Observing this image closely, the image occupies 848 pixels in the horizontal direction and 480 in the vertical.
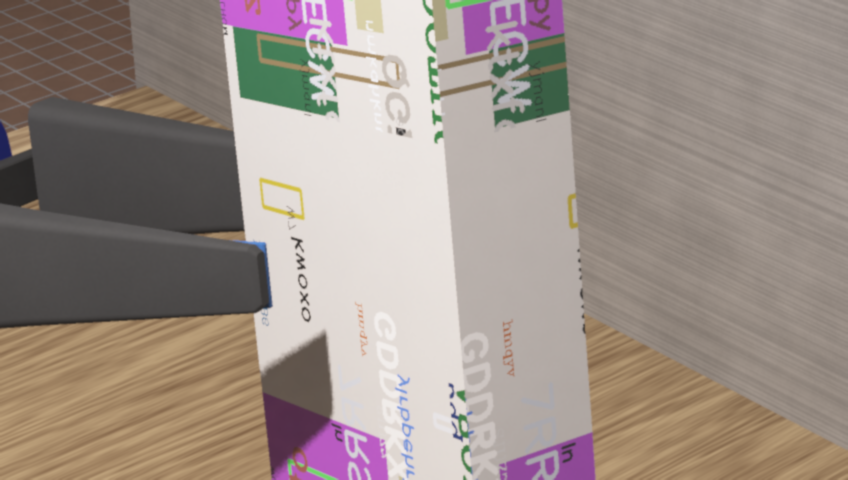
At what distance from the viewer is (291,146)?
0.561 metres

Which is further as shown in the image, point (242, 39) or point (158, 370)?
point (158, 370)

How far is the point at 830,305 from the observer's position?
1.116 m

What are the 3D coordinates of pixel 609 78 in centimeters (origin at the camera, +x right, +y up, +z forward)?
(9.2, 8.0, 118.5)

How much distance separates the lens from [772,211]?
3.693ft

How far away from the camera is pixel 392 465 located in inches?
21.91

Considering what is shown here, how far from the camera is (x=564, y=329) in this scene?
0.540 meters

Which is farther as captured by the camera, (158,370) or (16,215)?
(158,370)

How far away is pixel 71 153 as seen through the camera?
647mm

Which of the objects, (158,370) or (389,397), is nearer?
(389,397)

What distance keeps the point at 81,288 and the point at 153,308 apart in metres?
0.019

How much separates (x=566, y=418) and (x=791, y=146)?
58.0 centimetres

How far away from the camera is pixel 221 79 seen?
4.796 ft

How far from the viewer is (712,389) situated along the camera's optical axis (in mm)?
1190

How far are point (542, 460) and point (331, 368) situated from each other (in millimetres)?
59

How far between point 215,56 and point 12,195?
2.684 feet

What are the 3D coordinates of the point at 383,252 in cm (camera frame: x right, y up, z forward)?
(-0.9, -0.3, 53.9)

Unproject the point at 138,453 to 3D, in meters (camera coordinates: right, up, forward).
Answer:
(-0.137, -0.102, 1.150)

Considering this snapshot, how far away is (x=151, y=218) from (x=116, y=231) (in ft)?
0.306

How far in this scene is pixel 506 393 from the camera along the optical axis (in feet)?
1.748
